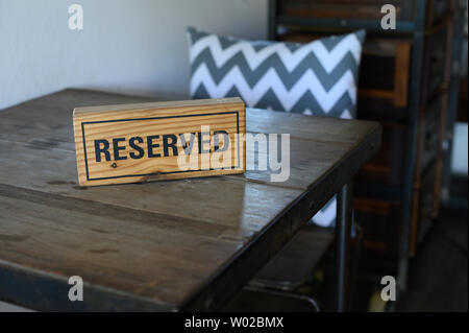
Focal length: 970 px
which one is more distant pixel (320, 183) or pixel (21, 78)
Pixel (21, 78), by depth.
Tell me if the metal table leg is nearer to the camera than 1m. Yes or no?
No
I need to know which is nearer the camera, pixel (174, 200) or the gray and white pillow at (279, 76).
Should be pixel (174, 200).
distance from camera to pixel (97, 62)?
Estimated at 2.63m.
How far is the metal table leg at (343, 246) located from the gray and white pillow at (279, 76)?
Close to 0.55m.
